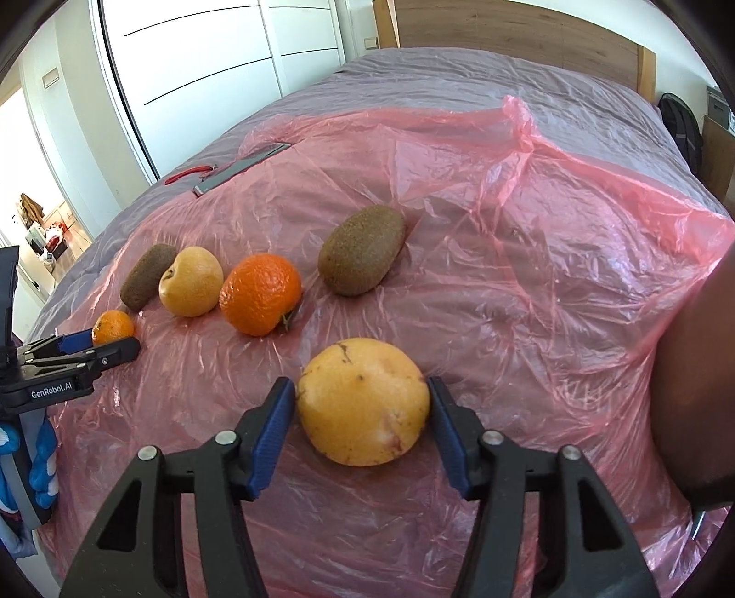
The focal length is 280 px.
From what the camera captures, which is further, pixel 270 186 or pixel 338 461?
pixel 270 186

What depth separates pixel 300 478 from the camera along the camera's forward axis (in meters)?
0.103

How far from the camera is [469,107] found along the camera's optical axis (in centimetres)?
35.2

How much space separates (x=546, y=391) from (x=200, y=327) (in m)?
0.203

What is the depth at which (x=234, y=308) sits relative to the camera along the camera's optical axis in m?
0.141

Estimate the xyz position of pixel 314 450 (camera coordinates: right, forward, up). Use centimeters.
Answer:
(-1.9, 11.0, -6.0)

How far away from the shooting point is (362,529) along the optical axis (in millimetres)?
87

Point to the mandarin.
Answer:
(112, 325)

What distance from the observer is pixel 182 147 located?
695 mm

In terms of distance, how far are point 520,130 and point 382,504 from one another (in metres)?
0.308

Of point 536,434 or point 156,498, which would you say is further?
point 536,434

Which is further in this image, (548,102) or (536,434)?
(548,102)

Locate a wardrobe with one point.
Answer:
[206,55]

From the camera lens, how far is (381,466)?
0.344 feet

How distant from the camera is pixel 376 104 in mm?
417

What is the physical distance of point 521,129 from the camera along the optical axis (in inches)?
7.82

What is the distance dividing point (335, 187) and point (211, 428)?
0.195m

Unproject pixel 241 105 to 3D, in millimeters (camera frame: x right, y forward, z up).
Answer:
(-456, 823, 795)

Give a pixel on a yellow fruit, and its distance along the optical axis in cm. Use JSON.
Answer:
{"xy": [362, 400], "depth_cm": 9.5}

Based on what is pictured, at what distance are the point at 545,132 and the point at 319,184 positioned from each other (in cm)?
34.5
